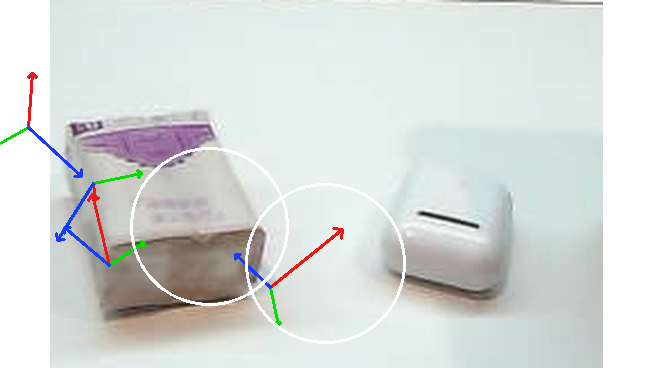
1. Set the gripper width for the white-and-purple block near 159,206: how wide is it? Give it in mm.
54 millimetres.
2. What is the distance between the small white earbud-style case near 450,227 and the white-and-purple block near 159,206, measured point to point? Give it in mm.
96 millimetres.
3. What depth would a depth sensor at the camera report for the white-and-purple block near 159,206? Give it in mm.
325 millimetres.
